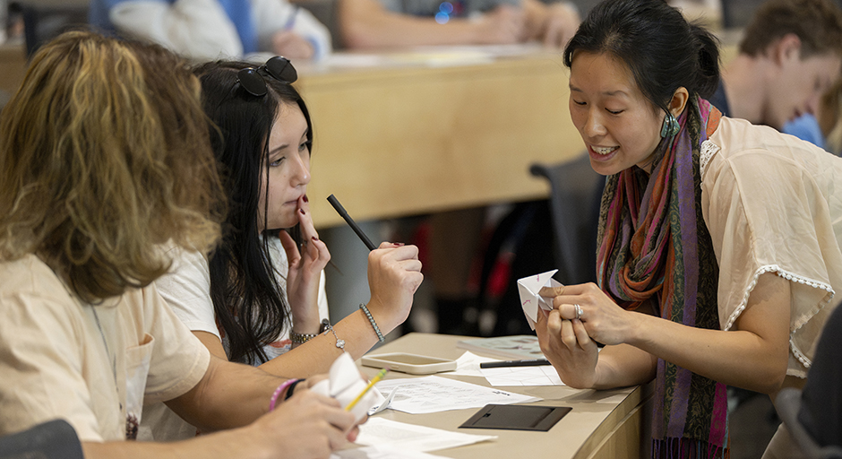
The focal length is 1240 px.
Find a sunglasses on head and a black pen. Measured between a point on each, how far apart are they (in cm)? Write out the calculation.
Sunglasses on head: pixel (270, 69), depth ~ 225.1 cm
Black pen: pixel (515, 363), depth ~ 230.3 cm
Offset across the image ~ 70.1 cm
Depth offset = 230.3 - 225.1 = 5.2 cm
Total distance = sqrt(offset across the image**2 + depth offset**2) = sqrt(70.1**2 + 5.2**2) = 70.3 cm
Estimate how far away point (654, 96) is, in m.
2.14
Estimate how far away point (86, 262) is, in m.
1.66
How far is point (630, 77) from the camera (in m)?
2.12
